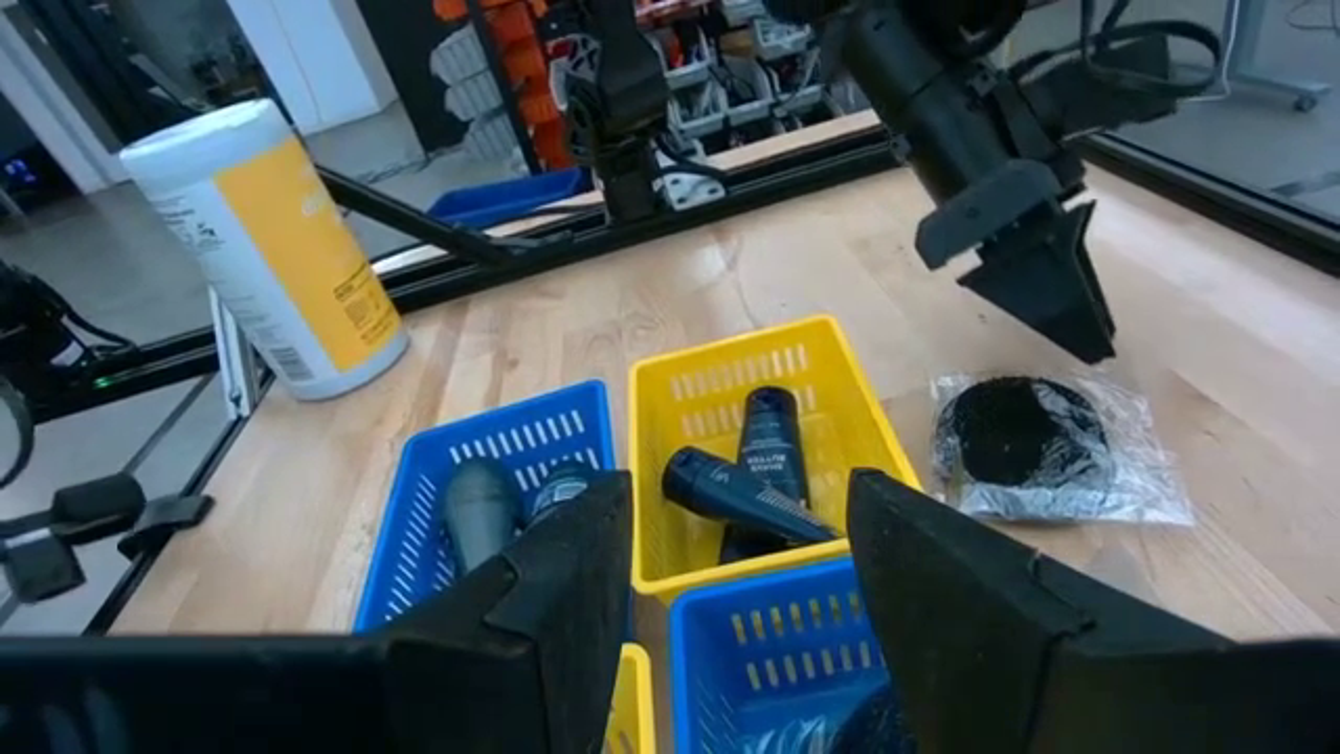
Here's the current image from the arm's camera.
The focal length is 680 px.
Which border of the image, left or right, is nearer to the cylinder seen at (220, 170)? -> left
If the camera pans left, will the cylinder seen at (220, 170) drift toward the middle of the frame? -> yes
